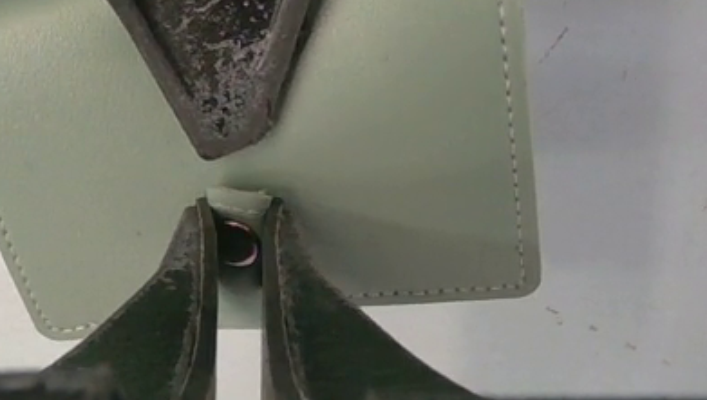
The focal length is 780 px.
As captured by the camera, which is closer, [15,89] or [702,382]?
[15,89]

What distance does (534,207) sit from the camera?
14.7 cm

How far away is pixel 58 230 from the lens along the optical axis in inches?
5.82

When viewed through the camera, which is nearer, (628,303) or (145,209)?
(145,209)

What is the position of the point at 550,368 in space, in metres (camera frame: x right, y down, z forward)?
(0.069, 0.060, 0.298)

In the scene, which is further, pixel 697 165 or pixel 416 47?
pixel 697 165

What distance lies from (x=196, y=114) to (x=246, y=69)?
12 millimetres

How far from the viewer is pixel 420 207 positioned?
5.75 inches

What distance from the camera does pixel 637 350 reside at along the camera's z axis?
301mm

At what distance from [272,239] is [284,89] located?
0.028 meters

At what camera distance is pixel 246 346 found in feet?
0.422

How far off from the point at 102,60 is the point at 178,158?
23mm

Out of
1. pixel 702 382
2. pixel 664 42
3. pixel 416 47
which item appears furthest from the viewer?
pixel 702 382

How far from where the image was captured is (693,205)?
296 millimetres

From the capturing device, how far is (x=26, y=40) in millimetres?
133

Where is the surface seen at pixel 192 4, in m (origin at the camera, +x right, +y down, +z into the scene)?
(-0.027, -0.032, 0.124)

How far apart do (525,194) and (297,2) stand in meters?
0.054

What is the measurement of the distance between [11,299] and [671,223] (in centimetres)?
23.8

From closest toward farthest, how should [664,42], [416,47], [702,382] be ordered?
[416,47]
[664,42]
[702,382]

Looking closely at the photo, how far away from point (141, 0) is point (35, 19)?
0.082 feet

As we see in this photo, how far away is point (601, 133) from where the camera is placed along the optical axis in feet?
0.943

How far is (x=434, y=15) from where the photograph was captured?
0.132 m

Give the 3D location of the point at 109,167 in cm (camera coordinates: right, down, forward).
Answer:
(-4.6, -0.6, 14.3)
